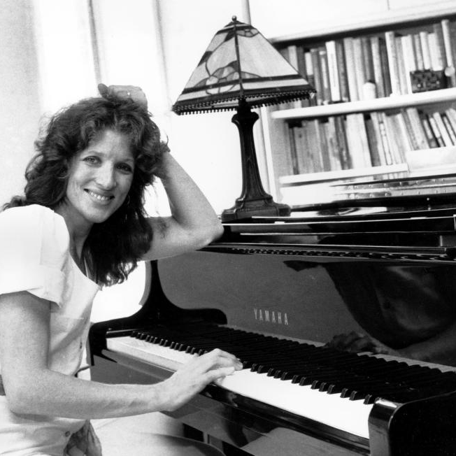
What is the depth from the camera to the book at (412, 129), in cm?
323.2
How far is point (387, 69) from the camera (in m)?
3.221
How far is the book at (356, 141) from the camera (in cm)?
331.1
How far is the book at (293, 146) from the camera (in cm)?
346.7
